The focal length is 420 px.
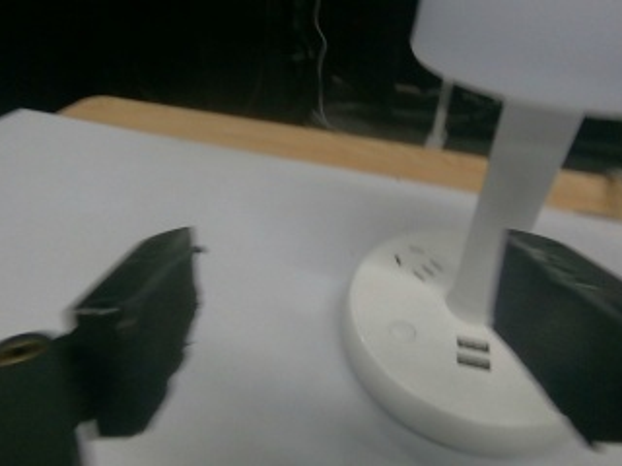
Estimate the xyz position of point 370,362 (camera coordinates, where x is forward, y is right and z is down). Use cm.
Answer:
(18.0, 2.5, 5.5)

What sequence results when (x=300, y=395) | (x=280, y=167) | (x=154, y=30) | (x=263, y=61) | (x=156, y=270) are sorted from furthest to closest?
(x=263, y=61), (x=154, y=30), (x=280, y=167), (x=300, y=395), (x=156, y=270)

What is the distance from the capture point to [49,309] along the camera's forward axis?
0.232m

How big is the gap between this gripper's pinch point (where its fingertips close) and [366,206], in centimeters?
20.0

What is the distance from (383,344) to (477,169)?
0.259 meters

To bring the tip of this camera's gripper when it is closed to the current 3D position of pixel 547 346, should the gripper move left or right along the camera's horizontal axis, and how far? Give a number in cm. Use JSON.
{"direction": "right", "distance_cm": 3.7}

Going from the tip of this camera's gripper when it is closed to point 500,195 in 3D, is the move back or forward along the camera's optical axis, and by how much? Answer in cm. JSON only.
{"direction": "forward", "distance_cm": 3.9}

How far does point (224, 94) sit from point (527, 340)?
57.64 inches

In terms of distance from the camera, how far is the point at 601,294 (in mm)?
70

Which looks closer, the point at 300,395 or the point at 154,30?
the point at 300,395

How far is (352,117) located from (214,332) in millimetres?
1704

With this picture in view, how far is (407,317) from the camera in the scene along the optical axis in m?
0.193

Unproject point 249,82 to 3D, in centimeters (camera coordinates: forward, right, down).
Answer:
(150.5, -22.0, -53.9)

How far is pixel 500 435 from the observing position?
0.159 meters

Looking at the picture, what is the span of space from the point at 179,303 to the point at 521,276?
68 mm

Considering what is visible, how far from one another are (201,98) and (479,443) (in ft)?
4.406

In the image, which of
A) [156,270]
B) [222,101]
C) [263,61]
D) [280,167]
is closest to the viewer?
[156,270]

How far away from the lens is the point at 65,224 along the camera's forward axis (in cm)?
29.0

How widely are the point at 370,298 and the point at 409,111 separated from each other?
164.4 centimetres

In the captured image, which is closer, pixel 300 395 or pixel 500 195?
pixel 500 195

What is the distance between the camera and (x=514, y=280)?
0.287 feet

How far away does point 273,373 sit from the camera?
203 mm

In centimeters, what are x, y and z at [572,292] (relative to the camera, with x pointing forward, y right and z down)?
(7.2, 4.4, 1.0)

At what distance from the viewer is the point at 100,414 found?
0.220 ft

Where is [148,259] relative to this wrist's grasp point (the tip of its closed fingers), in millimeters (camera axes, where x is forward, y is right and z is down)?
(-33, -37, -1)

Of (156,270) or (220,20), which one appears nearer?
(156,270)

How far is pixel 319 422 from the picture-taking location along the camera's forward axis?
0.185 meters
